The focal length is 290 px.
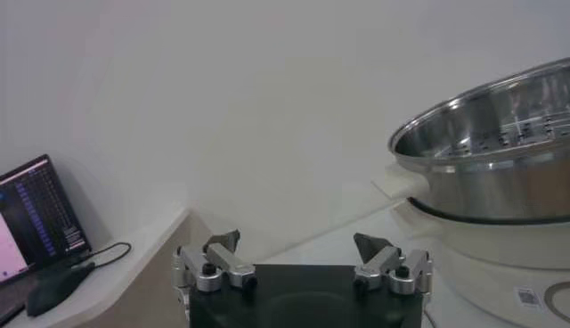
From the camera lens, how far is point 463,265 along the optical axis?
350 millimetres

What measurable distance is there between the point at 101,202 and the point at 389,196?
2.286 ft

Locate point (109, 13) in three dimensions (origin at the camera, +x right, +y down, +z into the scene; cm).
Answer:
(-37.8, -32.4, 62.1)

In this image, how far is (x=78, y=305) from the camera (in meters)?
0.41

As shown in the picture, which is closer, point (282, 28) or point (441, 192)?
point (441, 192)

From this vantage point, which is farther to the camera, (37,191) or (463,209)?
(37,191)

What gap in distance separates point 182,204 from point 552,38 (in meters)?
0.90

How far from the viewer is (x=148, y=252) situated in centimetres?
51.5

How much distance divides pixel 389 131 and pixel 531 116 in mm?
276

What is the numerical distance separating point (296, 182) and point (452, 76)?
42.2 centimetres

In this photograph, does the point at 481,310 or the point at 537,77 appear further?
the point at 537,77

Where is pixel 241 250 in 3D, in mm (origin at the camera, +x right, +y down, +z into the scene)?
(-113, 214, 741)

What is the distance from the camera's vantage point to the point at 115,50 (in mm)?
639

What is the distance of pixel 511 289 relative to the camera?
31.6 centimetres

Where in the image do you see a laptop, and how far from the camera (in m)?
[36,218], 0.695 m

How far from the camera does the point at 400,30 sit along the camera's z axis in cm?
62.0

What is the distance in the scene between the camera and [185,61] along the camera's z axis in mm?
641

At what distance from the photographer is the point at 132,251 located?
55.2 cm
